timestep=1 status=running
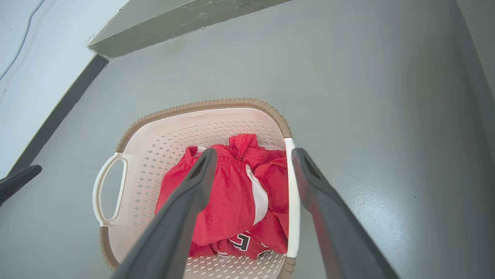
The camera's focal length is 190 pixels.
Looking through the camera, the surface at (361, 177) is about 25.7 centimeters away.
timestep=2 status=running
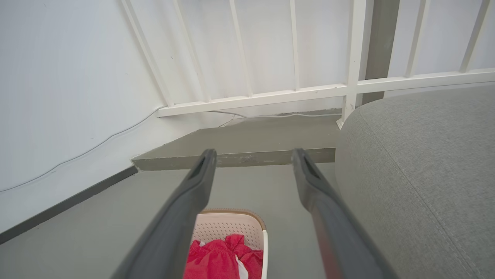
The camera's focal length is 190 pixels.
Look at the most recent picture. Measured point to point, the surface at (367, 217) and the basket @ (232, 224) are 31.2 centimeters apart.
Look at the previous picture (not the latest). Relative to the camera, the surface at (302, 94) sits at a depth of 31.9 centimeters.
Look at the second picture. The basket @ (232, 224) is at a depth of 49.2 centimeters.
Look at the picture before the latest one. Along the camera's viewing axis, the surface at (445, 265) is 19.4 centimeters out.
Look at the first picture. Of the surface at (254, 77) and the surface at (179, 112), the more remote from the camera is the surface at (254, 77).
